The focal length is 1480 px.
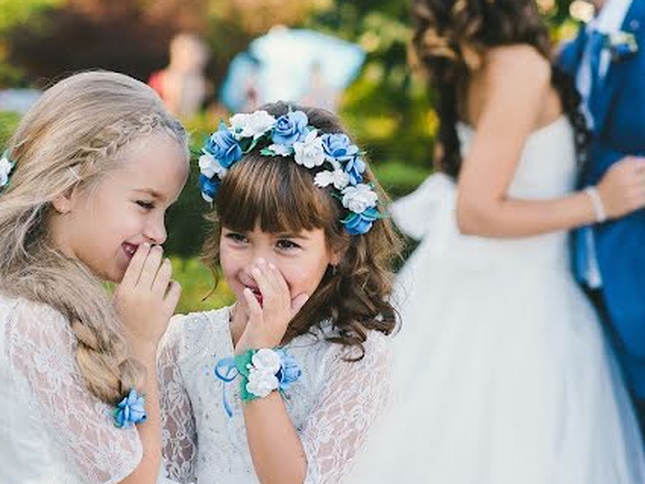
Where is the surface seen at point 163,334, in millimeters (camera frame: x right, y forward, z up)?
(-295, 2729, -171)

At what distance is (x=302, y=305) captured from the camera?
2.94m

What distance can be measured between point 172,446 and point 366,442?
1.33 feet

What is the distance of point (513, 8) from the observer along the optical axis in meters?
4.00

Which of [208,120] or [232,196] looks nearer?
[232,196]

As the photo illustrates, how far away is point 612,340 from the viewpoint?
408cm

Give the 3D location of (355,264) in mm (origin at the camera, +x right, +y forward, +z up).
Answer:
(67, 2972, -46)

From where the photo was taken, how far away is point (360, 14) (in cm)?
843

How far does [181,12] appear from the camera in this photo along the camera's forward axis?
99.8 ft

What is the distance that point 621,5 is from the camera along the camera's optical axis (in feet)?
13.2

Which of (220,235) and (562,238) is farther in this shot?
(562,238)

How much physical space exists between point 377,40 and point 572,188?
4303 millimetres

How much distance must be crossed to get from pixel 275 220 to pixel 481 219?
127 centimetres

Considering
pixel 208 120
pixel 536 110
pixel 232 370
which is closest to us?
pixel 232 370

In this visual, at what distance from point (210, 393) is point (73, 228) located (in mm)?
423

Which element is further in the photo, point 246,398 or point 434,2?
point 434,2

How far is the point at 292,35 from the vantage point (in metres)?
13.7

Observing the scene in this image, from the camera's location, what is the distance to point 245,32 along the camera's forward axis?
1152 inches

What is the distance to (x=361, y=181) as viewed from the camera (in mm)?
2866

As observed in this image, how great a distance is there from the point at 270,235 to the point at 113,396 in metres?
0.46

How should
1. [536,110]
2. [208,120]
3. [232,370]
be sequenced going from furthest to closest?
[208,120] → [536,110] → [232,370]

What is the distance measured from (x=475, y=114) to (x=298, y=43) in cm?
944

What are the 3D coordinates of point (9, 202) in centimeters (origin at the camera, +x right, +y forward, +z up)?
(-59, 277, 7)
